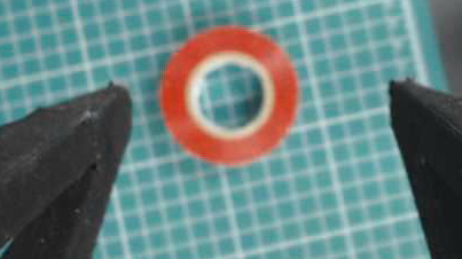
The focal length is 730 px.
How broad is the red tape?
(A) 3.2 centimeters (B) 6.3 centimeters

B

